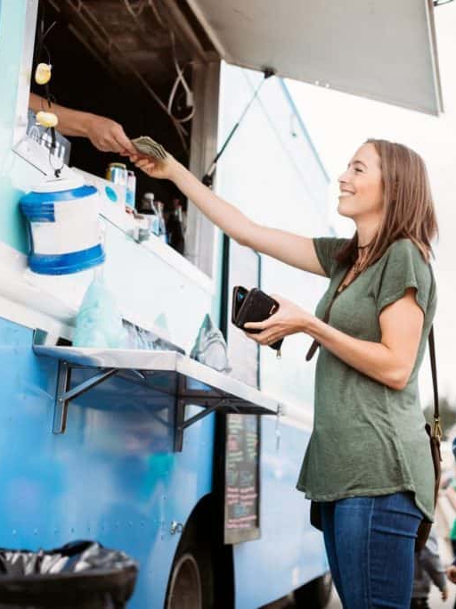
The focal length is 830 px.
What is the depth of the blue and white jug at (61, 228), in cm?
200.6
